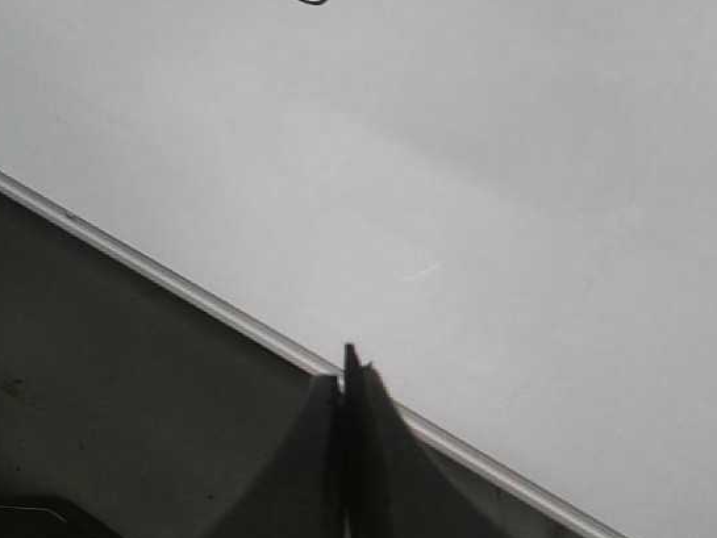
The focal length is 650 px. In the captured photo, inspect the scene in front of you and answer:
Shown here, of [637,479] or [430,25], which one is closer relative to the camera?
[430,25]

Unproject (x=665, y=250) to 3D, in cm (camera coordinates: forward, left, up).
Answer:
(35.0, -16.1, 1.0)

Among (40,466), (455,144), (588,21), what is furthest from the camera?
(40,466)

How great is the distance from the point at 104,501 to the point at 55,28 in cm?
84.6

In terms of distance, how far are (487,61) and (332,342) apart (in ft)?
0.718

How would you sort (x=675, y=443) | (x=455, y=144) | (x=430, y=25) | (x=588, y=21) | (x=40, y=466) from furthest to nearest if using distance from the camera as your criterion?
(x=40, y=466), (x=675, y=443), (x=455, y=144), (x=430, y=25), (x=588, y=21)

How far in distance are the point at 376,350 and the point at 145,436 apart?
787 millimetres

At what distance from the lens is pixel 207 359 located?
3.817 feet

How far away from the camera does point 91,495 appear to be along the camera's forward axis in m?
1.054

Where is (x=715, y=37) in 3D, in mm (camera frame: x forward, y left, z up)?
(299, -162, 106)

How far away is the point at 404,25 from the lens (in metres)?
0.348

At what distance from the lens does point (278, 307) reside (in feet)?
1.522

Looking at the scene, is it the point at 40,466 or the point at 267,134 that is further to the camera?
the point at 40,466

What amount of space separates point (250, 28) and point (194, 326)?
872mm

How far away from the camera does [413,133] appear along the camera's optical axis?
0.371 metres

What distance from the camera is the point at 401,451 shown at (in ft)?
0.284

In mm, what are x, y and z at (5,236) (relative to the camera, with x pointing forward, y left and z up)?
(1219, 671, 63)

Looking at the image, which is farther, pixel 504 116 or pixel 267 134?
pixel 267 134

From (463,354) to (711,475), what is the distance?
157 millimetres

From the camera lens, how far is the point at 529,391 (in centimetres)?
41.9

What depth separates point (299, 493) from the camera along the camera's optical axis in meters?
0.076

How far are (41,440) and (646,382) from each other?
1.005 m

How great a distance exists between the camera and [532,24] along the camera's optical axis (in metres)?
0.324
